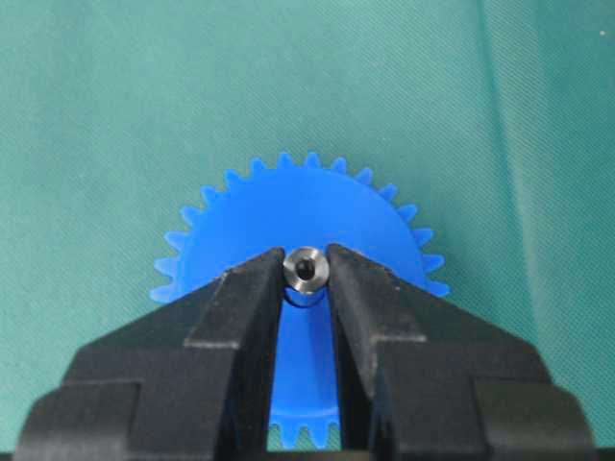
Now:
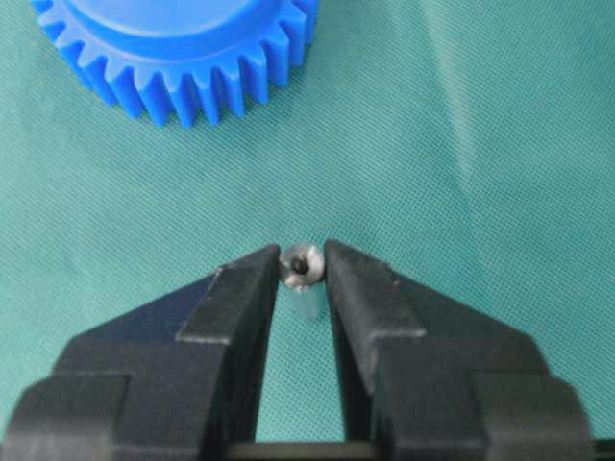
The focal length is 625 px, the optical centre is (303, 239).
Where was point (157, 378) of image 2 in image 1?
on the gripper
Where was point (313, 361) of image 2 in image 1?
out of view
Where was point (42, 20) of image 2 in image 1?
hidden
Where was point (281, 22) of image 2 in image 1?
hidden
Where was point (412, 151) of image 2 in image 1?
out of view
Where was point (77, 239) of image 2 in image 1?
out of view
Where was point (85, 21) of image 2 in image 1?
hidden
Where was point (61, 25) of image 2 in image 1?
hidden
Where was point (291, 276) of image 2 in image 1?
moved
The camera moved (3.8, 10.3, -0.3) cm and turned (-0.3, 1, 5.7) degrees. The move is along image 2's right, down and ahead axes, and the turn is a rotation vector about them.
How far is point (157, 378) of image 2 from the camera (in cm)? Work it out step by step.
Same point in image 1: it moves with the camera, so can't triangulate
Depth ≈ 7.8 cm
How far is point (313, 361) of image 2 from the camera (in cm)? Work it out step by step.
Same point in image 1: out of view, so can't triangulate
Depth ≈ 18.1 cm
